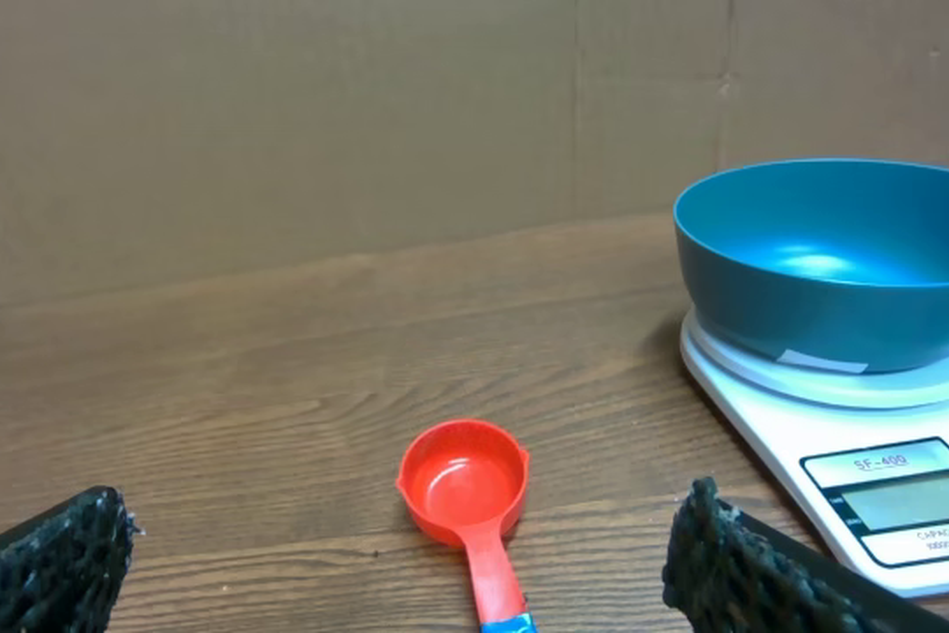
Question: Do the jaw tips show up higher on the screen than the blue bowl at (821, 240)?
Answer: No.

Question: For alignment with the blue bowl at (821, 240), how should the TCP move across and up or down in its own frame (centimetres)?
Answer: You'd move 27.2 centimetres right and 4.6 centimetres down.

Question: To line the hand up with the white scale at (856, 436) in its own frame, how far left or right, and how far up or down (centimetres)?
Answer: Shift 21.7 centimetres right and 10.0 centimetres down.

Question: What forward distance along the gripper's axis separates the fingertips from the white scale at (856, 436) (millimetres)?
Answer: About 150 millimetres, forward only.

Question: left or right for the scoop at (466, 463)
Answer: Right, that's it.

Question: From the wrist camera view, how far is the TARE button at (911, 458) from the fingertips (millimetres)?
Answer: That's about 287 millimetres.

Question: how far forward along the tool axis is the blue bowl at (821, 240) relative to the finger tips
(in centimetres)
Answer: Something like 28.7 centimetres.

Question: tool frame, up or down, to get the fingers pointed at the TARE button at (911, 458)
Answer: Move down.

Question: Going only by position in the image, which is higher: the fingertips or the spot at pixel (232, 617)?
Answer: In the image, the fingertips appear higher than the spot at pixel (232, 617).

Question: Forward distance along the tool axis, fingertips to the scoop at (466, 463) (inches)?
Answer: 6.8 inches along the approach axis.

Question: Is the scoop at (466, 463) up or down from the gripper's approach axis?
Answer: It's down.

